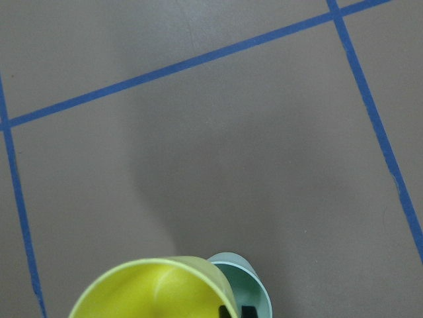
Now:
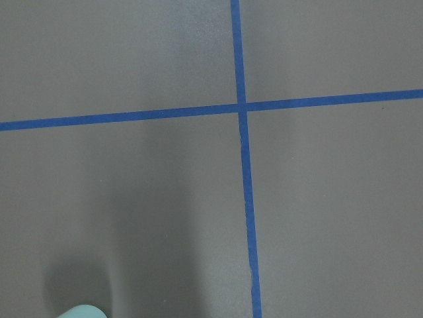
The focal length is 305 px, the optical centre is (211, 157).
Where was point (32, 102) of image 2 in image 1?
[129, 67]
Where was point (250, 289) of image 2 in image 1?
[400, 200]
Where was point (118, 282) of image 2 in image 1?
[255, 224]
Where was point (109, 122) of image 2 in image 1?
[208, 67]
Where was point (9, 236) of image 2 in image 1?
[133, 202]
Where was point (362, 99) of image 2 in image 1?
out of view
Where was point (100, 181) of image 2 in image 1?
[213, 125]
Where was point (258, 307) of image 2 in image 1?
[415, 218]
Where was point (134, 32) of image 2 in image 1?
out of view
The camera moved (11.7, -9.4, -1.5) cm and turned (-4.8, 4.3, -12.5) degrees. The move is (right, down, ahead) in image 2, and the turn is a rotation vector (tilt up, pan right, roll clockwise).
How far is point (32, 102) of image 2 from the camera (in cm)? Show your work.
In image 1: (129, 67)
Lens distortion: small
Corrected for the turn = (129, 67) rotated by (4.8, -4.3, 12.5) degrees = (127, 17)
Parallax in x = 127 − 32 = 95 px
Pixels from centre = 127 − 211 = -84 px
Depth = (focal length × move right − pixels from centre × move ahead) / parallax = (305 × 11.7 − (-84) × (-1.5)) / 95 = (3568.5 − 126) / 95 = 3442.5 / 95 = 36.2 cm
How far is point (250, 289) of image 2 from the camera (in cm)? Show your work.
In image 1: (400, 200)
Lens distortion: small
Corrected for the turn = (400, 200) rotated by (4.8, -4.3, 12.5) degrees = (357, 208)
Parallax in x = 357 − 250 = 107 px
Pixels from centre = 357 − 211 = 146 px
Depth = (focal length × move right − pixels from centre × move ahead) / parallax = (305 × 11.7 − 146 × (-1.5)) / 107 = (3568.5 − (-219)) / 107 = 3787.5 / 107 = 35.4 cm
